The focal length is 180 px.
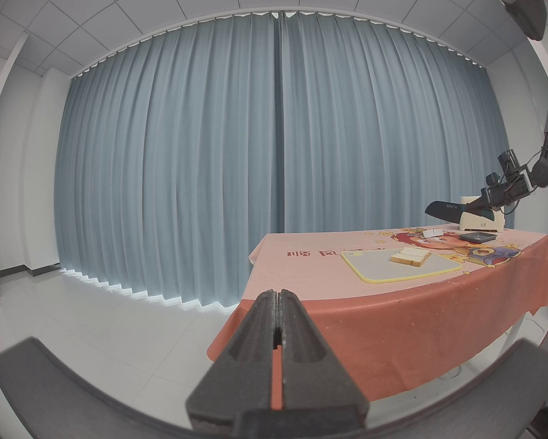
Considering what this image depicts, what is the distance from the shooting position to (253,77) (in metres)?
1.18

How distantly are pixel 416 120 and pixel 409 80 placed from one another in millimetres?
442

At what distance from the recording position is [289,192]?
4.112 feet

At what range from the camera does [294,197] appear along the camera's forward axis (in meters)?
1.28

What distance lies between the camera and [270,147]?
4.005 ft

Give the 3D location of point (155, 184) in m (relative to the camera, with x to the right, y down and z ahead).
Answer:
(-1.002, -0.278, 1.306)

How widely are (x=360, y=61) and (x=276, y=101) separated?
931 millimetres

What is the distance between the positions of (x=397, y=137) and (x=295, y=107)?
0.89 m

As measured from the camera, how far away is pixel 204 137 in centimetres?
126.1

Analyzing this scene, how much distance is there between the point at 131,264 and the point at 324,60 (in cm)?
257.1

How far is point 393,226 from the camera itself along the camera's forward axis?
4.231ft

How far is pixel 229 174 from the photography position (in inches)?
50.74

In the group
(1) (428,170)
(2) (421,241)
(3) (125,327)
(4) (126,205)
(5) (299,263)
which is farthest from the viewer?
(4) (126,205)

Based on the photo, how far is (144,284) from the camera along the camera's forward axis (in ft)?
4.70

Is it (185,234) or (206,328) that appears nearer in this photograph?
(206,328)

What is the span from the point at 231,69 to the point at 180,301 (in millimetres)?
2111

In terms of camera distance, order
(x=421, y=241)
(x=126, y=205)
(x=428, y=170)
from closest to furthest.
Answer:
(x=421, y=241), (x=428, y=170), (x=126, y=205)

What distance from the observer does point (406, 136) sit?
3.921ft

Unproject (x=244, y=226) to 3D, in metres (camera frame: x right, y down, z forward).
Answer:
(-0.214, 0.054, 1.295)

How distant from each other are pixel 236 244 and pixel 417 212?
5.024 feet

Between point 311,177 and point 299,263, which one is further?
point 311,177

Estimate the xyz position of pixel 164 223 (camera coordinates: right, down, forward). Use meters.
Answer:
(-0.914, 0.049, 1.347)

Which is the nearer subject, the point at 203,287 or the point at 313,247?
the point at 313,247
